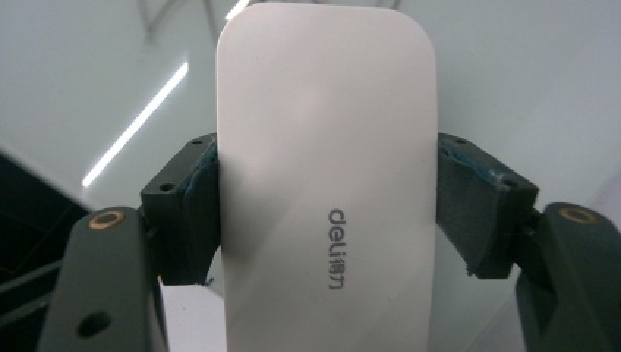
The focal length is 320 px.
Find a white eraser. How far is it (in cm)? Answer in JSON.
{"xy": [328, 100], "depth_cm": 9.5}
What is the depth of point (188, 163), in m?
0.09
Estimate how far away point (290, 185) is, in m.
0.10
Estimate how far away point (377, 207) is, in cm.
9.7
